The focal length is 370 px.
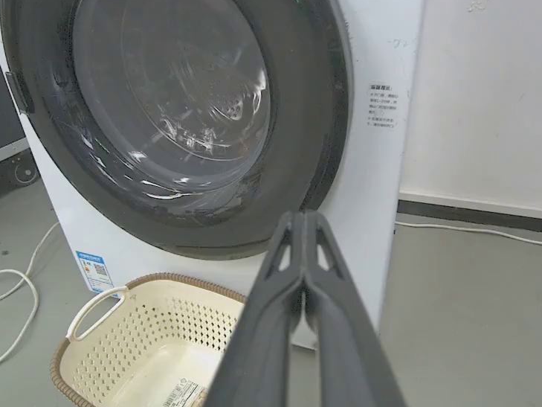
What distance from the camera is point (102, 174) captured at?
1.868 feet

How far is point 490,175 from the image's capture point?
34.90 inches

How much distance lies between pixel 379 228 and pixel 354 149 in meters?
0.114

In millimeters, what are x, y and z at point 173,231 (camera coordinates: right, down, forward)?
(-145, 42, 557)

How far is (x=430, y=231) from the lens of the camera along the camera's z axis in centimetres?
95.9

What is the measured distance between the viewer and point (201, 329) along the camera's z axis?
0.675 meters

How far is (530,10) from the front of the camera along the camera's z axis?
69.7 centimetres

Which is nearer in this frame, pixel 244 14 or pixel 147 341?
pixel 244 14

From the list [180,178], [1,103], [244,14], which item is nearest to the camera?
[244,14]

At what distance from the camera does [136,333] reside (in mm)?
662

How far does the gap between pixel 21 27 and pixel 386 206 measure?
52.8 centimetres

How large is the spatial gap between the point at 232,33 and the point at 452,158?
698 mm

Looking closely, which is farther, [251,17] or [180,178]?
[180,178]

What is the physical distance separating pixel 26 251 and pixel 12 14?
2.372ft

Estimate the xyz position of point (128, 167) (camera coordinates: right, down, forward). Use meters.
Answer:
(-0.218, -0.055, 0.576)

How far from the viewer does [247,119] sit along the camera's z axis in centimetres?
49.3

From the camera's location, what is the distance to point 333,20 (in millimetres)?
333

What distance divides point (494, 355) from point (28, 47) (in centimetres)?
89.2

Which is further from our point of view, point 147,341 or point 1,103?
point 1,103

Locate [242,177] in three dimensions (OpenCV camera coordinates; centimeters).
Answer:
(-3.8, -3.6, 50.3)

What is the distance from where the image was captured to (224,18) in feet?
1.404

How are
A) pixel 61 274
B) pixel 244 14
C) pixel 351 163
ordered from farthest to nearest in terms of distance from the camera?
pixel 61 274 → pixel 351 163 → pixel 244 14

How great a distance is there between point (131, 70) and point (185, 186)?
181mm
